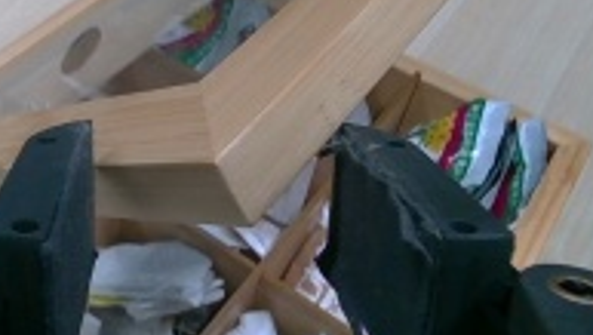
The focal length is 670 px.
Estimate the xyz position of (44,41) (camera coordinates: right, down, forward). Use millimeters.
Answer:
(-122, -62, 308)

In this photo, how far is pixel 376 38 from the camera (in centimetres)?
11.8

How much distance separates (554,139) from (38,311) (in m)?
0.289

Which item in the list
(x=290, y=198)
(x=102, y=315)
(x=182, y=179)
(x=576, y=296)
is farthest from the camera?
(x=290, y=198)

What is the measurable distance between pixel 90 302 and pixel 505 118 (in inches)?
7.80

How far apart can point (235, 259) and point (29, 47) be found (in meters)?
0.148

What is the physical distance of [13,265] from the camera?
6.8 centimetres

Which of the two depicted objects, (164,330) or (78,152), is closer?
(78,152)

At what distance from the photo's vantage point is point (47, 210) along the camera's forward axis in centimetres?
7.4

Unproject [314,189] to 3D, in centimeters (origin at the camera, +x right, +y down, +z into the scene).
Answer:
(0.6, 0.9, 28.8)

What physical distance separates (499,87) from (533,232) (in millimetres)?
187

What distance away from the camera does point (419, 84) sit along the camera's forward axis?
1.105 ft

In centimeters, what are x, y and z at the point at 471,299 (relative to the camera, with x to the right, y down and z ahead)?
(1.8, 1.4, 7.7)

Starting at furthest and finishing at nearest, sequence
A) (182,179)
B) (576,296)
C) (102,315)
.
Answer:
(102,315)
(182,179)
(576,296)

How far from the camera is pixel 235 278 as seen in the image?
253 millimetres

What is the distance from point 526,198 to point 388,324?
0.233 m

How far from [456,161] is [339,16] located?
20.3 cm

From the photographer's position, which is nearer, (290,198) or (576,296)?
(576,296)

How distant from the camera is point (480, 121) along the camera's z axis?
318 millimetres

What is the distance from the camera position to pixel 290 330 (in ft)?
0.839

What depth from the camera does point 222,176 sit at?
0.301 ft

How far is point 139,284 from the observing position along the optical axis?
0.234 metres

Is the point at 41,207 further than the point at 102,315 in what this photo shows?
No
